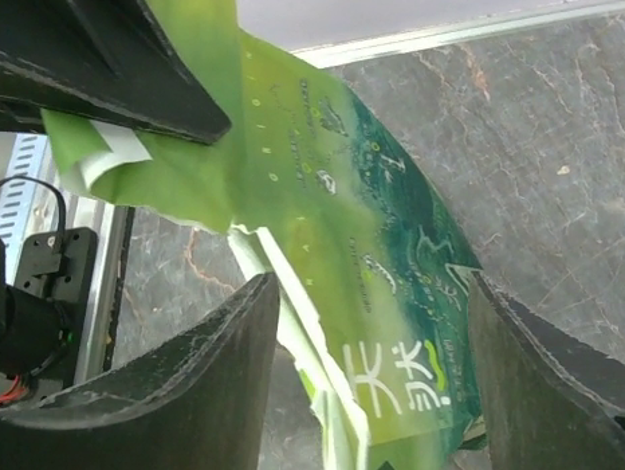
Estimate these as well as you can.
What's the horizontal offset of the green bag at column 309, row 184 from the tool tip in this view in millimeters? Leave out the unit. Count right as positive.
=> -29
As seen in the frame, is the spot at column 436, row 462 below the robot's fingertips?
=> yes
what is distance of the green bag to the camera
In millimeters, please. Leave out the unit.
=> 259
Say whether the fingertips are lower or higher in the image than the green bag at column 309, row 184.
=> lower
